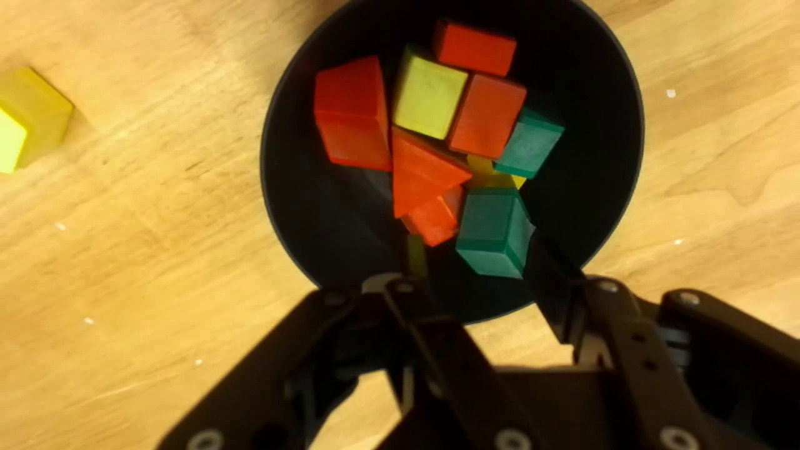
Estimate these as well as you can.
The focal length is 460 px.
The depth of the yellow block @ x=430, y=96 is 8.2 inches.
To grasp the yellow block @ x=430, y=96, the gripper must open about 1.1 inches.
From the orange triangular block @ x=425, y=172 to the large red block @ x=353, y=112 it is 1.8 inches.
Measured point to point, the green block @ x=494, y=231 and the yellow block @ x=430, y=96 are 2.8 inches apart.
